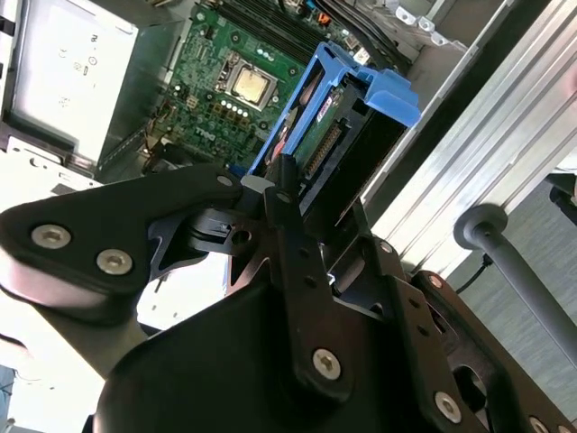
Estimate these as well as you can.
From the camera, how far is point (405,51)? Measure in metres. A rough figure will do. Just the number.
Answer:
0.42
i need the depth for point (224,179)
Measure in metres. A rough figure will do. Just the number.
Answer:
0.11
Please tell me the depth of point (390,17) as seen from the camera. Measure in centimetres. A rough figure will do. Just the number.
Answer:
36
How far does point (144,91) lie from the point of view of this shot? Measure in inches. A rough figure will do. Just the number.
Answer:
15
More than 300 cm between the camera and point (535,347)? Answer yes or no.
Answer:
No.
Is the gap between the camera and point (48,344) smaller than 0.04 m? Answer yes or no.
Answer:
No.
